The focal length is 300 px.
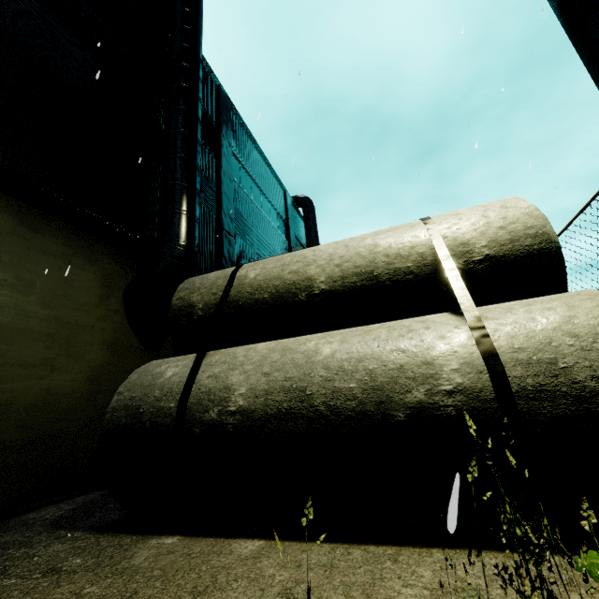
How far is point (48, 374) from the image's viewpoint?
200 inches

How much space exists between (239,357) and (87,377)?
3.93 m

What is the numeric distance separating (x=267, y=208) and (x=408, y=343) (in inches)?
626

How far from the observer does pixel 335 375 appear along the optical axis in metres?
2.95

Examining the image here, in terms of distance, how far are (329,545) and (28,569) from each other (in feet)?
8.49

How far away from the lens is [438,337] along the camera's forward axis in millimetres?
2869

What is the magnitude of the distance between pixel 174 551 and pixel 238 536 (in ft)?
1.81

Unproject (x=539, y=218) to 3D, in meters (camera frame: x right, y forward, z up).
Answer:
(2.88, 3.60, 0.97)

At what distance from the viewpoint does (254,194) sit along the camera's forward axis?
15930 mm

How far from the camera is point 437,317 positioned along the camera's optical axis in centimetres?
323

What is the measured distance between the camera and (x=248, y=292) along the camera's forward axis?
4.68 meters

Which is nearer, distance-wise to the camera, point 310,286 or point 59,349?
point 310,286

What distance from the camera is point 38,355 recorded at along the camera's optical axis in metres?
5.00

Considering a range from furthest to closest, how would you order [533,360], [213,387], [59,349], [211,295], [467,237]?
[59,349], [211,295], [467,237], [213,387], [533,360]

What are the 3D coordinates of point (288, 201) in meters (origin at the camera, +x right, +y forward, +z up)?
(-0.75, 20.91, 6.83)

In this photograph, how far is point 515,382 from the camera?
2389mm

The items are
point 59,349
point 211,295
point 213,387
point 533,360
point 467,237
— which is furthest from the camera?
point 59,349

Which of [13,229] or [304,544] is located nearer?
[304,544]

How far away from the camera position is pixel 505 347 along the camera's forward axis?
256cm

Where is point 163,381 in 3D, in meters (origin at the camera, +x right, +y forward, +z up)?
(-1.70, 3.73, -1.02)

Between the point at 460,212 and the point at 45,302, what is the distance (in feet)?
22.7

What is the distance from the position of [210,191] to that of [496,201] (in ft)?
32.4

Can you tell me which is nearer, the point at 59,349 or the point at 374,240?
the point at 374,240
